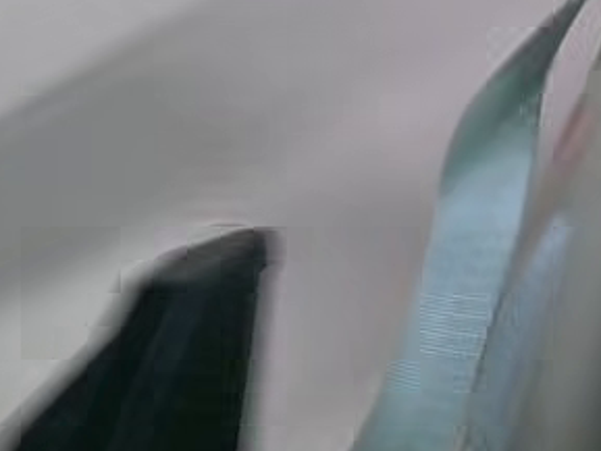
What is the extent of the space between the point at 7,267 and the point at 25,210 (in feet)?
0.07

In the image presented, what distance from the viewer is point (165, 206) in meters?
0.29

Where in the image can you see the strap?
[473,319]

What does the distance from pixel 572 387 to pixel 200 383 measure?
0.131 ft

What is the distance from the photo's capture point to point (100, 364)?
0.08 m

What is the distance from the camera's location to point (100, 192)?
0.30 metres

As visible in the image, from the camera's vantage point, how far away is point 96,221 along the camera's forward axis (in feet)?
0.97

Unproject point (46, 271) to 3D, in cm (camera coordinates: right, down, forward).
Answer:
(-8.4, 1.5, 29.0)

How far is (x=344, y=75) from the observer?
299 millimetres

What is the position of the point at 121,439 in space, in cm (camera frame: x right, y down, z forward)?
(-1.4, 1.7, 6.8)

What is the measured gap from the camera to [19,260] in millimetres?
294

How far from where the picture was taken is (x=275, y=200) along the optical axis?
0.921 feet

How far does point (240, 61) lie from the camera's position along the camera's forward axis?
12.29 inches

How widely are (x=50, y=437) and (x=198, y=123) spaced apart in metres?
0.24
